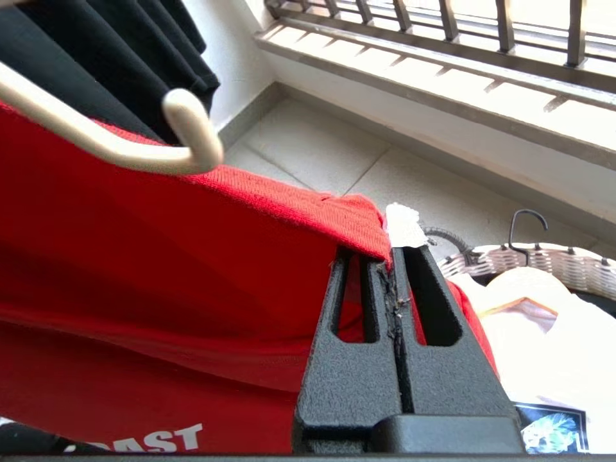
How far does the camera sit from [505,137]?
77.9cm

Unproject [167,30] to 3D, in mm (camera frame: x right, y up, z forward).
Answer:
(-220, 317, 677)

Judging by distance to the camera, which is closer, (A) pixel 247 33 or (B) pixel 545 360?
(B) pixel 545 360

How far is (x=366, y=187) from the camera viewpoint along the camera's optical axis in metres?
1.169

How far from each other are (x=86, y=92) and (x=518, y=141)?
2.299ft

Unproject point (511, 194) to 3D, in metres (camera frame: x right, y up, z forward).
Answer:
(0.469, 0.085, 0.919)

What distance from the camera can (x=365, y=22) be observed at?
0.998m

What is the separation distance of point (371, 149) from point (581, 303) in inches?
33.94

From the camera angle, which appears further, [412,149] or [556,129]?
[412,149]

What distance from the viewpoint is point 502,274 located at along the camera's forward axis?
51.6cm

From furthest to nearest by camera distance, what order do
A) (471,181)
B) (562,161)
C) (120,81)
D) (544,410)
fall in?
(471,181) → (562,161) → (120,81) → (544,410)

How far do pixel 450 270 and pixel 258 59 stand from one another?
116.9 centimetres

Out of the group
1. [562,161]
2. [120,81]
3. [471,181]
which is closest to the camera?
[120,81]

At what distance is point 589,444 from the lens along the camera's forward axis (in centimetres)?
37.5

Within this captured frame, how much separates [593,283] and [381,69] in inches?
26.66

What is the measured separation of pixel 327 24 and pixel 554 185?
28.28 inches

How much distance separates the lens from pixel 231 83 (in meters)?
1.464

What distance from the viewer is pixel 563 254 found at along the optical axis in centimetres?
49.7

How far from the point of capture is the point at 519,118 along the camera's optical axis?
2.320 feet

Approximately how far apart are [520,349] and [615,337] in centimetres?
9.8

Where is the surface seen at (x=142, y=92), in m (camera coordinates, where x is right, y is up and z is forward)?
(-0.214, 0.181, 0.562)

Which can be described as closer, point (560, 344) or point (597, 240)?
point (560, 344)

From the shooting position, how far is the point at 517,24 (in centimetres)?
71.2
